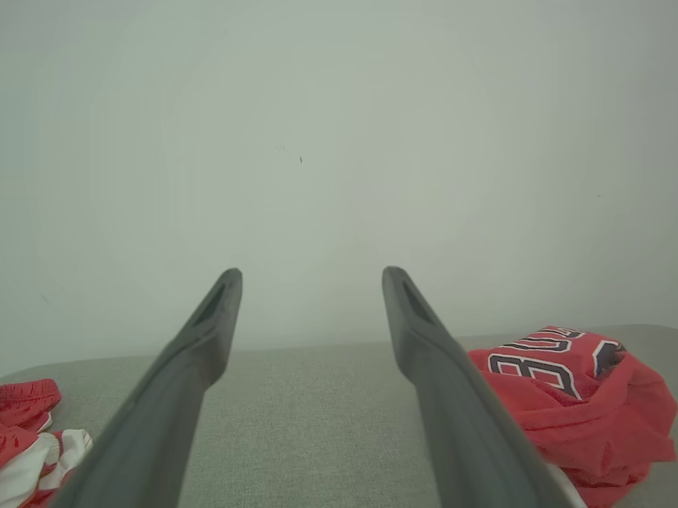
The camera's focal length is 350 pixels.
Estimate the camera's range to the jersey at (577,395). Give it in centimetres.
Somewhere near 25 cm.

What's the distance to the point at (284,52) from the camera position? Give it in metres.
Roughly 0.51 m.

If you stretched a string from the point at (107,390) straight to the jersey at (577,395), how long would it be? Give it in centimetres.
~45 cm

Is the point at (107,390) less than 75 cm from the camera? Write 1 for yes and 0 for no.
1

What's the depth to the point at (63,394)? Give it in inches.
Somewhere near 14 in.

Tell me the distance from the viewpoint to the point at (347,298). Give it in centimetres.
It's 63 cm away.

